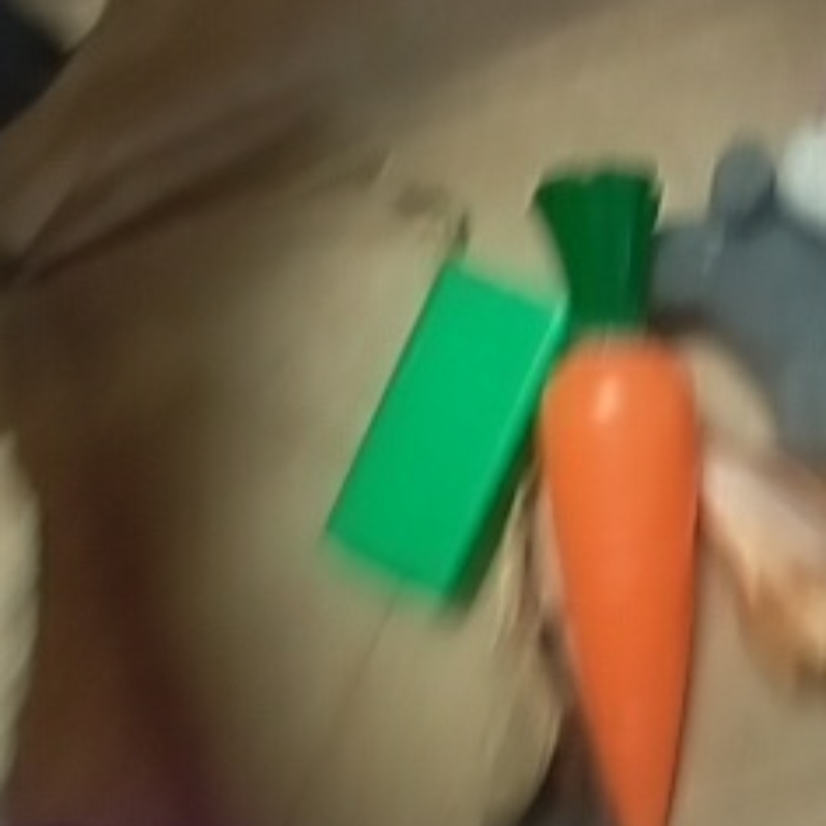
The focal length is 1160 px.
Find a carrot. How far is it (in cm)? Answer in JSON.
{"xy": [617, 428], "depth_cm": 20.3}
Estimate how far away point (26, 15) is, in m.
0.156
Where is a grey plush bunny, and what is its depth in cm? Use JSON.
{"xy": [820, 246], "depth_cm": 20.6}
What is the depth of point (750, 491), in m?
0.215
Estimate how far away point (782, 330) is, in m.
0.209
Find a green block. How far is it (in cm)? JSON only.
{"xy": [432, 481], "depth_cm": 21.7}
